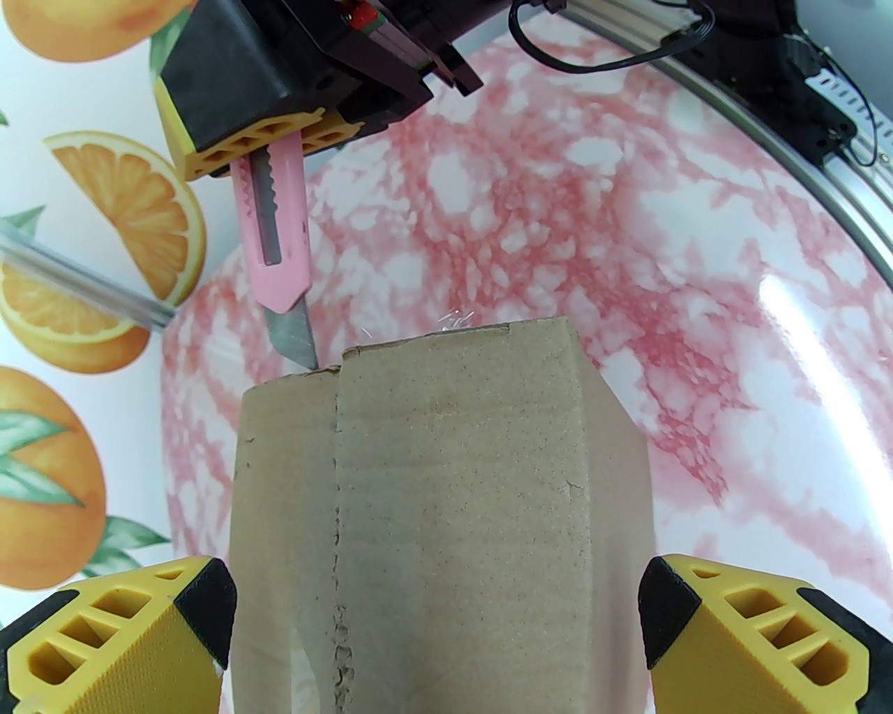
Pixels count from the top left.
[request] From which side should air be blown at the blade at (289, 330) to move it toward the photo's middle, left or right?
[reply] left
[request] Which image half, right or left, should the arm drop a lid in so it shares a side with the pink utility knife at (268, 177)?
[reply] left
